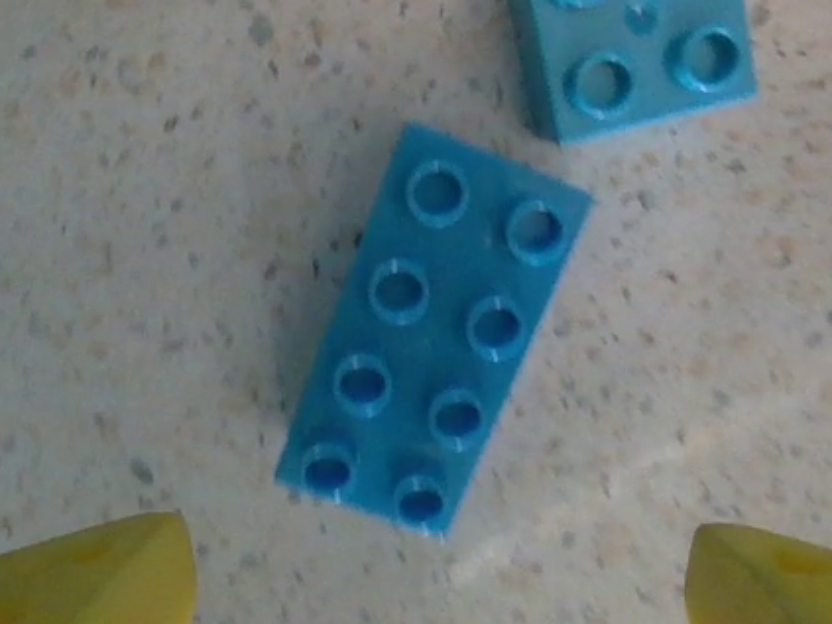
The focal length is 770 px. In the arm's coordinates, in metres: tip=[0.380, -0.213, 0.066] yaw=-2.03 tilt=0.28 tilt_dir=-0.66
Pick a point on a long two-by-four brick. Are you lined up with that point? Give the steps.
Long two-by-four brick: at (433, 331)
Where the gripper would land: (428, 454)
Offset right in the picture ≈ 0.001 m
Offset up in the picture ≈ 0.021 m
Picture right, in the arm's axes = (cos(yaw), sin(yaw)) = (cos(-2.03), sin(-2.03)) = (-0.443, -0.896)
Picture up, in the arm's axes = (-sin(yaw), cos(yaw)) = (0.896, -0.443)
Move = offset right × picture right + offset up × picture up = 0.001 × (-0.443, -0.896) + 0.021 × (0.896, -0.443) = (0.018, -0.010) m
Target = tip + move = (0.380, -0.213) + (0.018, -0.010) = (0.398, -0.223) m
Distance to move = √(0.018² + (-0.010)²) = 0.021 m
Lined up (within 0.02 m)? 0.021 ≥ 0.02, so no
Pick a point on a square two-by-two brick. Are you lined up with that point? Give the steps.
Square two-by-two brick: at (636, 6)
Where the gripper would land: (428, 454)
Offset right in the picture ≈ 0.031 m
Offset up in the picture ≈ 0.069 m
Picture right, in the arm's axes = (cos(yaw), sin(yaw)) = (cos(-2.03), sin(-2.03)) = (-0.443, -0.896)
Picture up, in the arm's axes = (-sin(yaw), cos(yaw)) = (0.896, -0.443)
Move = offset right × picture right + offset up × picture up = 0.031 × (-0.443, -0.896) + 0.069 × (0.896, -0.443) = (0.048, -0.058) m
Target = tip + move = (0.380, -0.213) + (0.048, -0.058) = (0.428, -0.271) m
Distance to move = √(0.048² + (-0.058)²) = 0.075 m
Lined up (within 0.02 m)? 0.075 ≥ 0.02, so no
